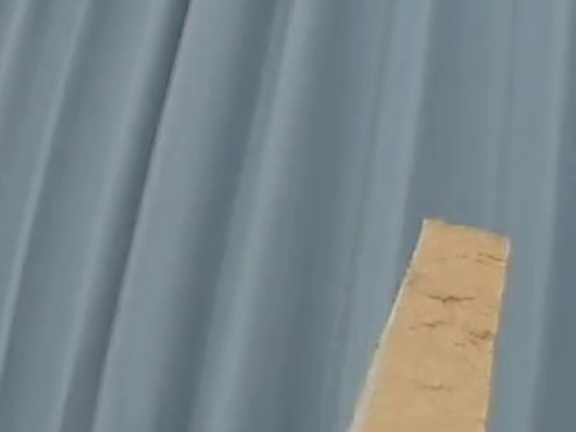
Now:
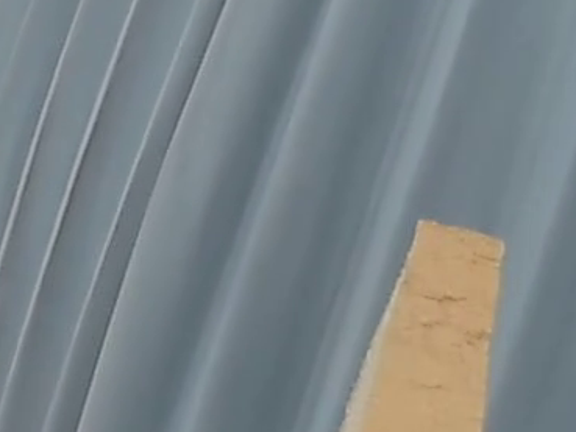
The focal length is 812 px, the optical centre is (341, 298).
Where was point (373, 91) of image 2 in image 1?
[312, 299]
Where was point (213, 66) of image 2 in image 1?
[134, 290]
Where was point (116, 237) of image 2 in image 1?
out of view
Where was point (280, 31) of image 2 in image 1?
[198, 246]
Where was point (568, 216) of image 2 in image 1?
[547, 402]
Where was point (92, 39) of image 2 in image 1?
out of view
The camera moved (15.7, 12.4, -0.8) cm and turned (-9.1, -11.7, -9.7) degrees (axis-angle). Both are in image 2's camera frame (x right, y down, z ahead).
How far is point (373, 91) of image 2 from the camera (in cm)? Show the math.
Match in image 1: (312, 299)
Lens distortion: small
Without the rotation = (312, 299) rotated by (9.1, 11.7, 9.7) degrees = (491, 178)
Parallax in x = 491 - 373 = 118 px
Pixels from centre = 491 - 341 = 150 px
Depth = (focal length * move right - pixels from centre * move ahead) / parallax = (812 * 15.7 - 150 * (-0.8)) / 118 = (12748.4 - (-120)) / 118 = 12868.4 / 118 = 109.1 cm
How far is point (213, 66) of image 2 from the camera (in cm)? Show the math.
Match in image 1: (134, 290)
Lens distortion: too large to triangulate
Depth by eye ≈ 121.5 cm
